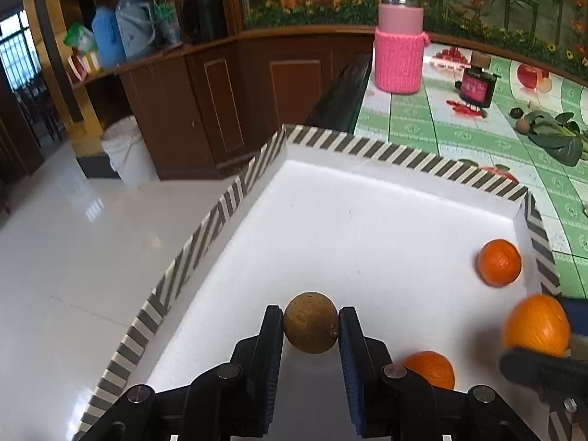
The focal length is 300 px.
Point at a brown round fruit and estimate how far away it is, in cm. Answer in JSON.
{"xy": [311, 323], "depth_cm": 11.2}
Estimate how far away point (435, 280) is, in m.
0.183
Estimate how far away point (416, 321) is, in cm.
16.4
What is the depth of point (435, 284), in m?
0.180
